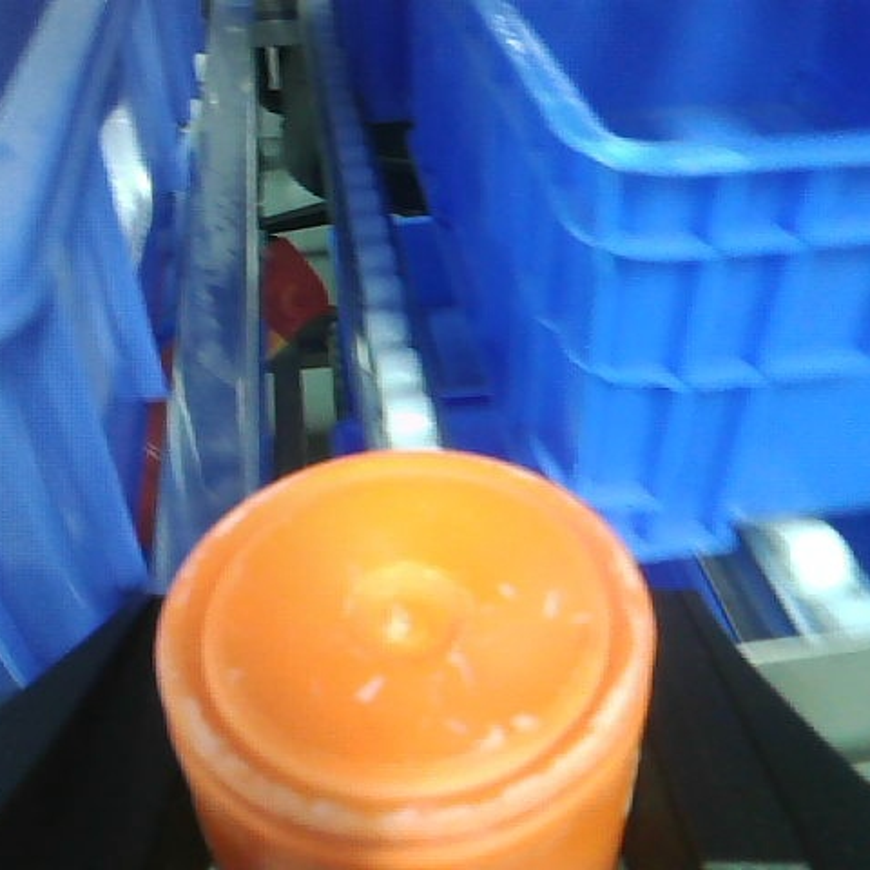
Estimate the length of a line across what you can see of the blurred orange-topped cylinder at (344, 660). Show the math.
Real span ≈ 4.6 cm
Edge pixels: (156, 660), (655, 660)
Apparent span = 655 − 156 = 499 px
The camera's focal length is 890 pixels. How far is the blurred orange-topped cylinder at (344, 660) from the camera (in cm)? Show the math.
Depth = focal length × real span ÷ apparent span = 890 × 4.6 ÷ 499 = 8.2 cm
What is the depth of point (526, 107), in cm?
31.9
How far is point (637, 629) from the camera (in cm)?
8.3
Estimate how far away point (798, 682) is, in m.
0.292
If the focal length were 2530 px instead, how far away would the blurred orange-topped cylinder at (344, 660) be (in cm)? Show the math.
Depth = focal length × real span ÷ apparent span = 2530 × 4.6 ÷ 499 = 23.3 cm
